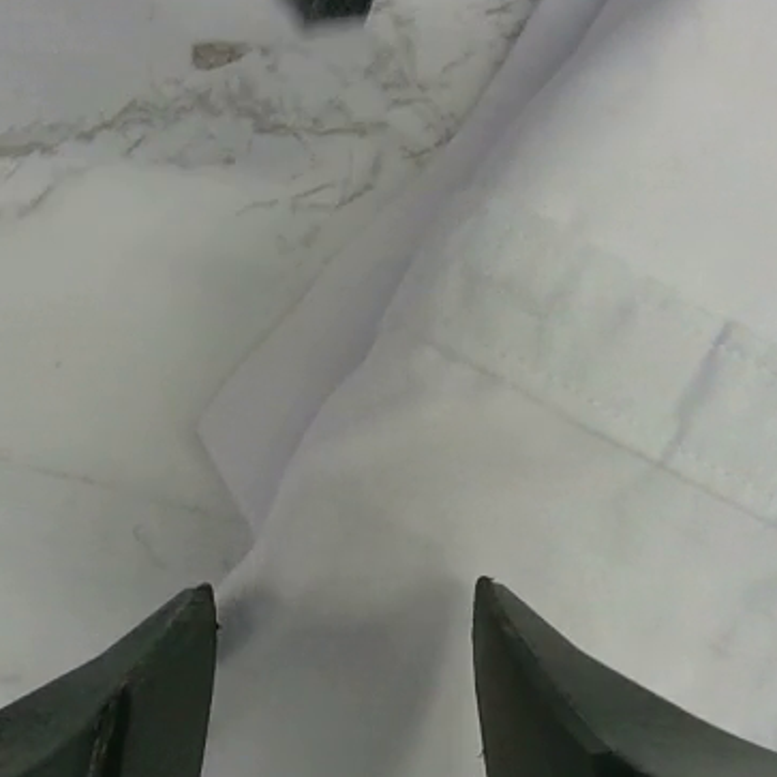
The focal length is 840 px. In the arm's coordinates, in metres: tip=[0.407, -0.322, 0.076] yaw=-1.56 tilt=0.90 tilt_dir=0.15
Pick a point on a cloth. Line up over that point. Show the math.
Cloth: at (692, 358)
Where the gripper would land: (342, 605)
Offset right in the picture ≈ 0.062 m
Offset up in the picture ≈ 0.044 m
Picture right, in the arm's axes = (cos(yaw), sin(yaw)) = (cos(-1.56), sin(-1.56)) = (0.011, -1.000)
Picture up, in the arm's axes = (-sin(yaw), cos(yaw)) = (1.000, 0.011)
Move = offset right · picture right + offset up · picture up = 0.062 · (0.011, -1.000) + 0.044 · (1.000, 0.011) = (0.045, -0.062) m
New position = tip + move = (0.407, -0.322) + (0.045, -0.062) = (0.452, -0.384) m
Distance to move = √(0.045² + (-0.062)²) = 0.077 m
Lined up before the move (within 0.02 m)? 0.077 ≥ 0.02, so no
